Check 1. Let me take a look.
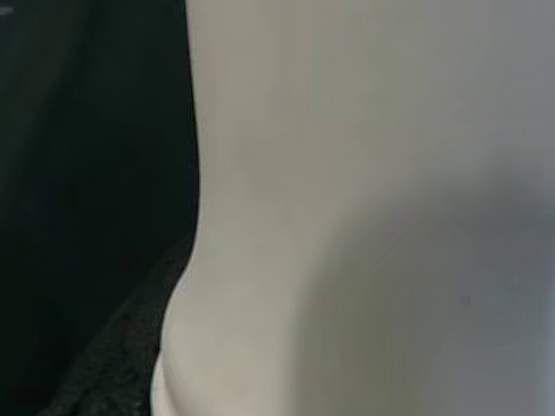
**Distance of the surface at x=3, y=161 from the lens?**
It's 7.4 inches away.

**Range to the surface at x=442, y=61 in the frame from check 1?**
The depth is 2.3 inches.

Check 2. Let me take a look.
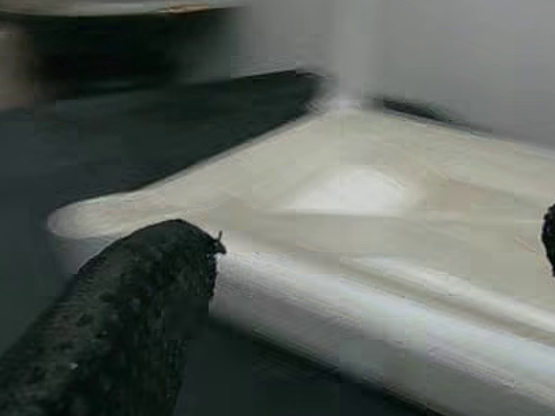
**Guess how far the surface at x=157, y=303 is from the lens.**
Estimated at 3.1 inches.

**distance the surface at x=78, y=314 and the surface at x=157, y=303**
Around 0.5 inches, point to point.

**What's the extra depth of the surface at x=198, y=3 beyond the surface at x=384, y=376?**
Depth difference is 23.9 inches.

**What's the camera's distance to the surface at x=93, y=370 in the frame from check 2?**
2.5 inches, roughly.

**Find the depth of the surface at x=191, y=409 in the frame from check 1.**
The depth is 2.5 inches.

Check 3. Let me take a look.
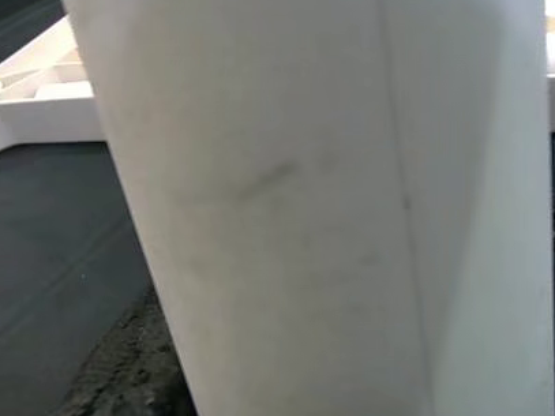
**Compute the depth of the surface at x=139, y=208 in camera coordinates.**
The surface at x=139, y=208 sits about 2.4 inches away.

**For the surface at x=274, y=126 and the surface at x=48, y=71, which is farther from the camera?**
The surface at x=48, y=71 sits farther back.

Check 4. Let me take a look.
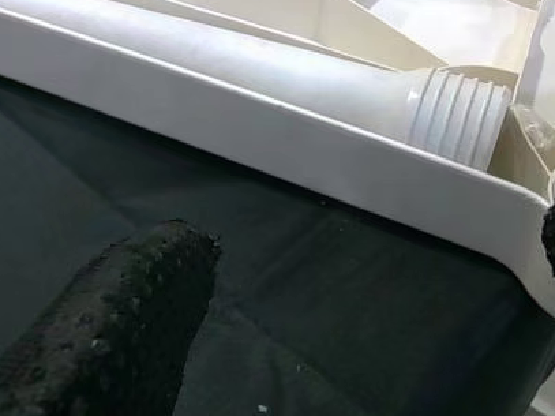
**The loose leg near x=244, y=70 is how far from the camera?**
8.7 inches.

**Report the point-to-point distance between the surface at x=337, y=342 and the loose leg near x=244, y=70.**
Close to 4.4 inches.

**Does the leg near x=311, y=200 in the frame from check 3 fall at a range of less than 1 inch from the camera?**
no

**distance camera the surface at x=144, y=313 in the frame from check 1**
2.8 inches or so.

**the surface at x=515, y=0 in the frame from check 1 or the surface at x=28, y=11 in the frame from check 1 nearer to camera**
The surface at x=515, y=0 in the frame from check 1, I think.

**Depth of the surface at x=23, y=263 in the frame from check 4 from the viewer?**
Estimated at 7.5 inches.

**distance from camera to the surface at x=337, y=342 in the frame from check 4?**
That's 6.8 inches.

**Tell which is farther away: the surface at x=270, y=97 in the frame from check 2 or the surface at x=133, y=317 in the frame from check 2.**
The surface at x=270, y=97 in the frame from check 2 lies farther out.

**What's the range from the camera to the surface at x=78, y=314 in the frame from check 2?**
I'd estimate 2.7 inches.

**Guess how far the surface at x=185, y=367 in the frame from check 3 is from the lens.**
2.4 inches or so.

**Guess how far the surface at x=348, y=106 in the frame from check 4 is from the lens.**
Looks like 8.2 inches.

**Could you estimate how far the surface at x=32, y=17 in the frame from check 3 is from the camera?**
26.1 inches.

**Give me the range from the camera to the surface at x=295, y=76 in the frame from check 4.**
Around 8.5 inches.

